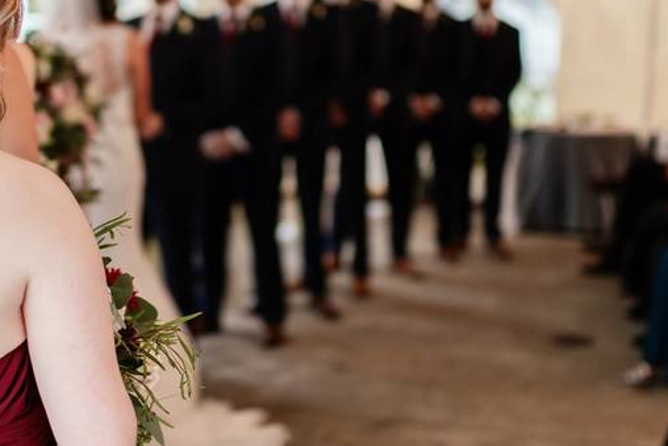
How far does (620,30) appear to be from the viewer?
33.2 feet

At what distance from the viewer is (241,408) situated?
4535mm

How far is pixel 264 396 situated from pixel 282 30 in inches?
90.6

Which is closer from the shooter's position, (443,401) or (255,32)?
(443,401)

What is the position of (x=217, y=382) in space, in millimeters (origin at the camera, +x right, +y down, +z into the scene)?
(-491, 668, 4868)

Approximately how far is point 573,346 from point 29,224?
15.7ft

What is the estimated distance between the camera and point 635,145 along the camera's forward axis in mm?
8931

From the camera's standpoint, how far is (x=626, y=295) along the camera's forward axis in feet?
22.6

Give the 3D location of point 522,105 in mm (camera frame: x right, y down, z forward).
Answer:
(1812, -1136, 11321)

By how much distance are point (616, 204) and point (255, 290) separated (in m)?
2.76

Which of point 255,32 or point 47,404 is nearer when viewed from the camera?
point 47,404

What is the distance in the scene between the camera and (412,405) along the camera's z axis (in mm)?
4738

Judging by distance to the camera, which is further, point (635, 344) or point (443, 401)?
point (635, 344)

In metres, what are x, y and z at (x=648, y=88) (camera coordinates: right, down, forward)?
(2.68, -1.16, 10.13)

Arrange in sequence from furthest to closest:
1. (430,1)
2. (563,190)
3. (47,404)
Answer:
(563,190) → (430,1) → (47,404)

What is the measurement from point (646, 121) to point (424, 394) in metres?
5.97

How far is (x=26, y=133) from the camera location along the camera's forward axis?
6.89ft

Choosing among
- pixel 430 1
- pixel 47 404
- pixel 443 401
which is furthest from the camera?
pixel 430 1

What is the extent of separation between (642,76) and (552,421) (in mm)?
6137

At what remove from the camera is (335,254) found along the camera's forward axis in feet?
23.7

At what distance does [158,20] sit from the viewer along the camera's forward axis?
17.2 feet

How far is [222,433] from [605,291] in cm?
361

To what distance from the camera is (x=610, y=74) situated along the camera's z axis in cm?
1026
